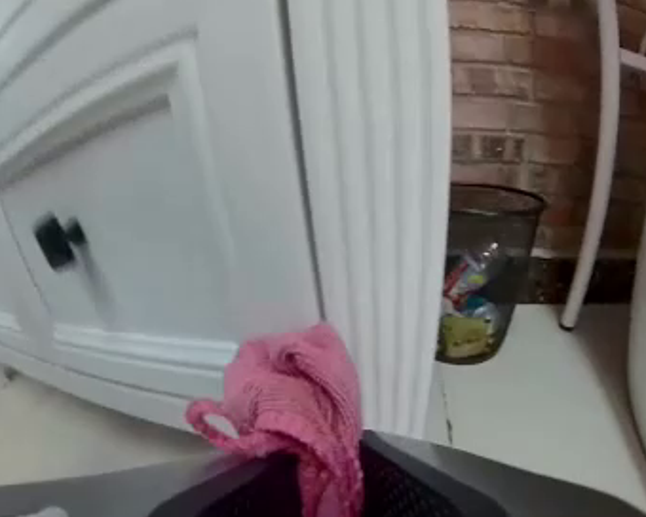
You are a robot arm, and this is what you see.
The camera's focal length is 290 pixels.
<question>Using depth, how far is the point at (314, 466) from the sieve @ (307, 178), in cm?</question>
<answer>I can't tell, because I don't see any sieve.</answer>
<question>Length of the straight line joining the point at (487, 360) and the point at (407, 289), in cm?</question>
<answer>roughly 50.2 centimeters</answer>
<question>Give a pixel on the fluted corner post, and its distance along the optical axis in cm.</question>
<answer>(356, 101), 9.0 centimeters</answer>
